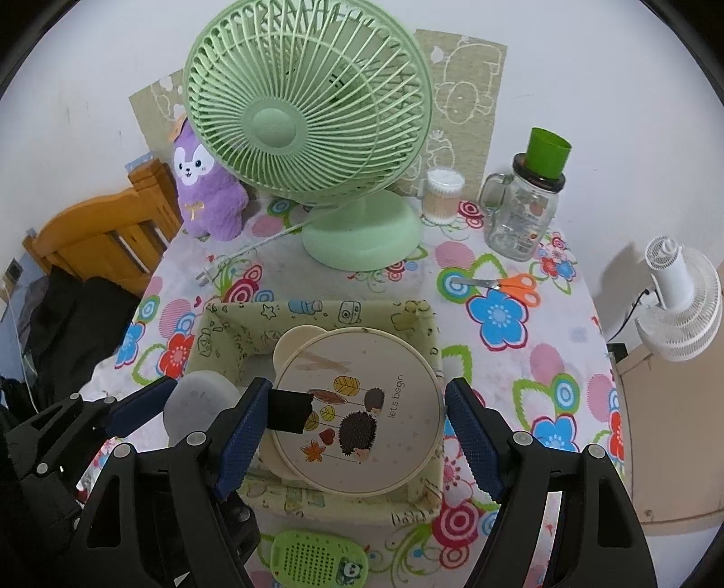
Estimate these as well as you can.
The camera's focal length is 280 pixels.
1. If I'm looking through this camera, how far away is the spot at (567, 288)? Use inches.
Its depth is about 12.8in.
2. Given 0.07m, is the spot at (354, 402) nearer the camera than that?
no
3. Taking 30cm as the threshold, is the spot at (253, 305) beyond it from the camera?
no
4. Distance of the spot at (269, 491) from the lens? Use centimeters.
It's about 15.9cm away.
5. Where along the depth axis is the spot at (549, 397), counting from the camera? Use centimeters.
I'd say 25.0cm.
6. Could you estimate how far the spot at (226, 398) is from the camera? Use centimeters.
Approximately 13.0cm.
